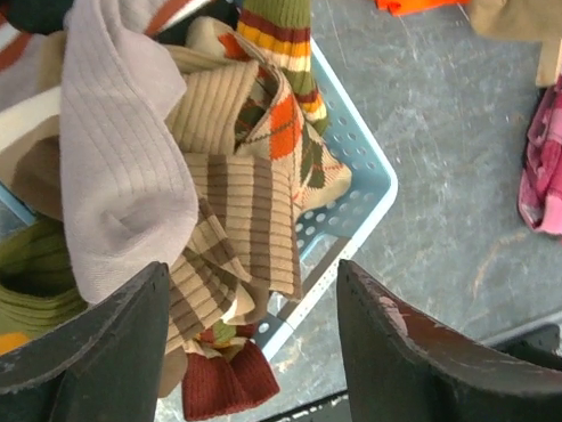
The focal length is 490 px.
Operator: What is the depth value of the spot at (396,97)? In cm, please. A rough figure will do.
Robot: The camera is 50 cm from the spot at (396,97).
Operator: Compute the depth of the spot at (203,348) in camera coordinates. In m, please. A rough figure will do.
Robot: About 0.32 m from the camera.
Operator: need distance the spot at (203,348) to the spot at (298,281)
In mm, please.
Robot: Around 97 mm.
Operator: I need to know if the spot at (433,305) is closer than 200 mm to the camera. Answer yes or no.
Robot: no
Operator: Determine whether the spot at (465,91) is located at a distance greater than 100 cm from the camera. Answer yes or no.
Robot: no
